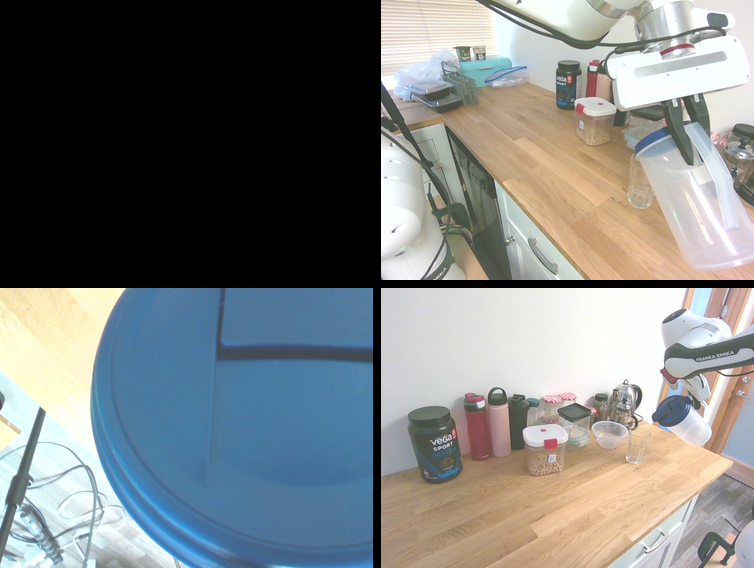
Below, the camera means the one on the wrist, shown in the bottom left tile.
Q: The spot at <19, 527> and the spot at <73, 451>: which of them is farther from the lens?
A: The spot at <19, 527>.
Q: What depth does the camera see the spot at <55, 517> at (metres)?
A: Approximately 1.84 m.
Q: depth from camera for the spot at <107, 492>
[metres]
A: Approximately 1.77 m.
Q: Please report the distance between the lens and the spot at <43, 484>. [metres]
A: Approximately 1.69 m.
Q: distance from camera to the spot at <84, 310> (metres)?
A: Approximately 0.35 m.
Q: Tell me the distance between the camera and the spot at <52, 344>. [metres]
A: Approximately 0.36 m.
